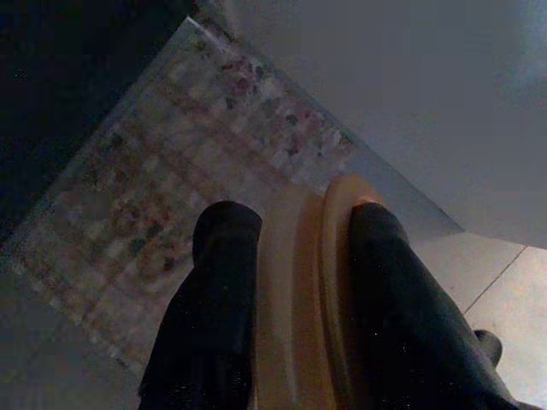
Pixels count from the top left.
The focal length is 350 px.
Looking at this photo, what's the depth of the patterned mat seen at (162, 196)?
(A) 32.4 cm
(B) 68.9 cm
B
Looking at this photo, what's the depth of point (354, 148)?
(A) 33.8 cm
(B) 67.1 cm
B
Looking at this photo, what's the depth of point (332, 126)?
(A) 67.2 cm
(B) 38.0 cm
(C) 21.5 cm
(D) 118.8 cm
A
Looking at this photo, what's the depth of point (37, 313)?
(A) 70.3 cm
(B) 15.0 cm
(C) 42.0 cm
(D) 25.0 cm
A
